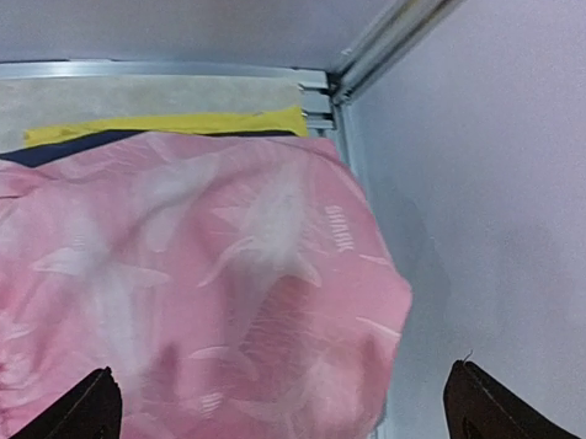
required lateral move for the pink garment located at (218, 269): Left
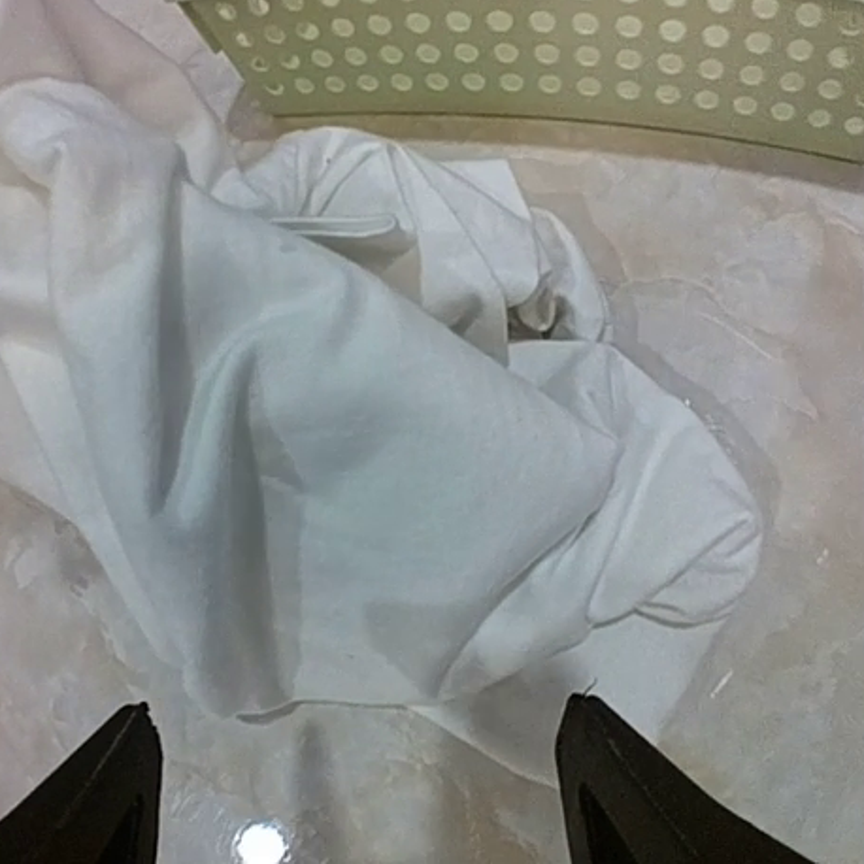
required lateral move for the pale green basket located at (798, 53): Right
